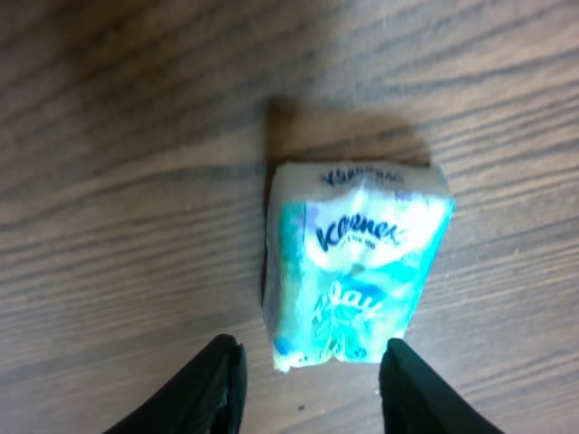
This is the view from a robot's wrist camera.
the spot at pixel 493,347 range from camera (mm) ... 188
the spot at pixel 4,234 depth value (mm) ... 137
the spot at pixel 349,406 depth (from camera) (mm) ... 213
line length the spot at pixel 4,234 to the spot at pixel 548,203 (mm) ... 192
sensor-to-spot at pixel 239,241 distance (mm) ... 142
